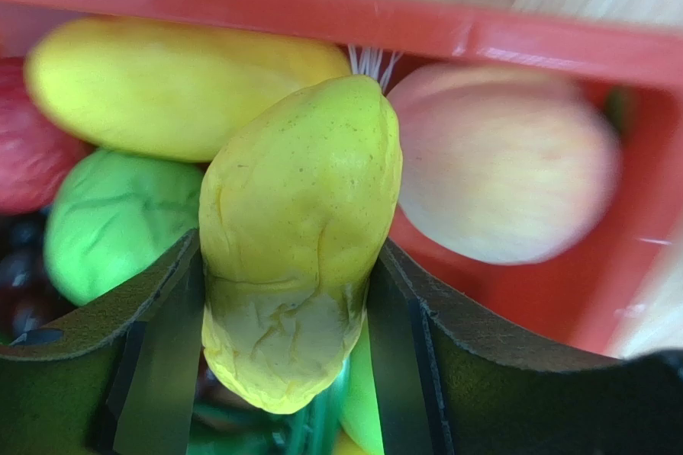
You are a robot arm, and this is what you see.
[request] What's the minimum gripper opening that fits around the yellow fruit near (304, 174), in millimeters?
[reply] Just about 46 millimeters.
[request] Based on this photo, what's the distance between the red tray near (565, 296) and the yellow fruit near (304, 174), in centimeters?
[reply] Roughly 12.8 centimeters in a straight line.
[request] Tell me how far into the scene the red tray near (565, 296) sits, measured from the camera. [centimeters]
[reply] Somewhere near 18.1 centimeters.
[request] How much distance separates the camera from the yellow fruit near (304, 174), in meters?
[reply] Looks like 0.111 meters.
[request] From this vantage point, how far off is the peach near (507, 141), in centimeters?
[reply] The peach near (507, 141) sits about 15.0 centimeters away.
